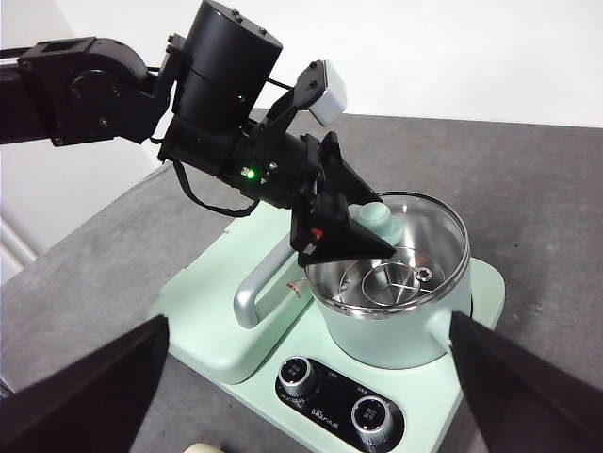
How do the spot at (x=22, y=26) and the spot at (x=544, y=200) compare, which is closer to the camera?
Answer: the spot at (x=544, y=200)
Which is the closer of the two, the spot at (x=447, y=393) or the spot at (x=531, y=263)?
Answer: the spot at (x=447, y=393)
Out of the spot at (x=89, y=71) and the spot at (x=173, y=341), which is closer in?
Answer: the spot at (x=89, y=71)
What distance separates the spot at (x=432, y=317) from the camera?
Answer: roughly 13.9 in
